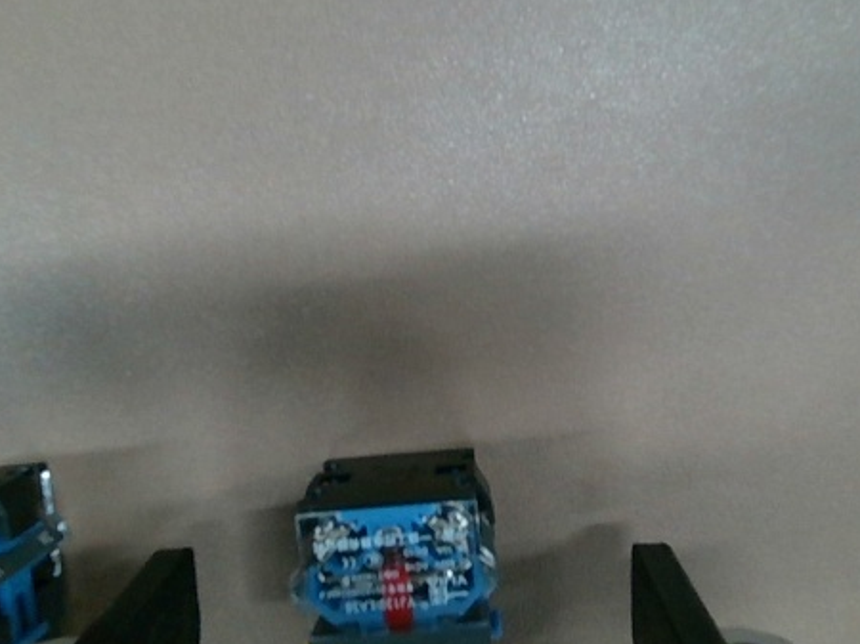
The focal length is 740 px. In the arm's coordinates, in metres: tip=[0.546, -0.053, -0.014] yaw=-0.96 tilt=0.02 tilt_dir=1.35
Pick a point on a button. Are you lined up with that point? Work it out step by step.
Button: at (392, 576)
Spot straight below the gripper: (414, 558)
Error right in the picture: about -0.002 m
Error up in the picture: about 0.011 m, after correcting for the viewing angle (in raw pixels, the point is below the landing spot)
Picture right, in the arm's axes = (cos(yaw), sin(yaw)) = (cos(-0.96), sin(-0.96)) = (0.574, -0.819)
Picture up, in the arm's axes = (-sin(yaw), cos(yaw)) = (0.819, 0.574)
Move = error right * picture right + error up * picture up = -0.002 * (0.574, -0.819) + 0.011 * (0.819, 0.574) = (0.008, 0.008) m
Goal = tip + move = (0.546, -0.053) + (0.008, 0.008) = (0.554, -0.045) m
Length of the move = sqrt(0.008^2 + 0.008^2) = 0.011 m
Lined up (within 0.02 m)? 0.011 < 0.02, so yes
